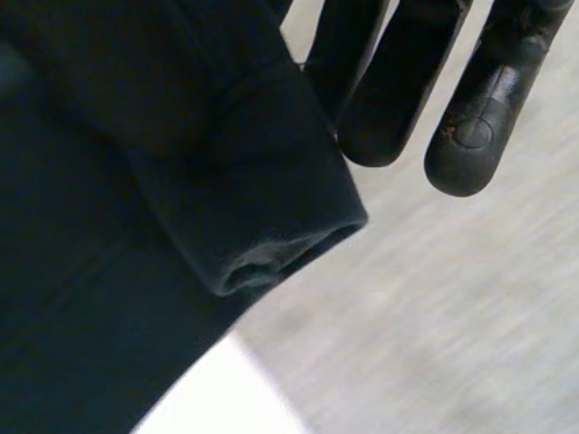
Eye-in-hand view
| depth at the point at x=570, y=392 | 51.7 cm. |
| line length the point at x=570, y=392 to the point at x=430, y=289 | 16.0 cm. |
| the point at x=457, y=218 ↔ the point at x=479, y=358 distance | 14.1 cm. |
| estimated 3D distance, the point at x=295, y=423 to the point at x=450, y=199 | 29.4 cm. |
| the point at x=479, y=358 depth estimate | 54.1 cm. |
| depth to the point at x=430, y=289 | 55.2 cm. |
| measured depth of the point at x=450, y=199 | 54.1 cm. |
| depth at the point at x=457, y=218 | 54.0 cm. |
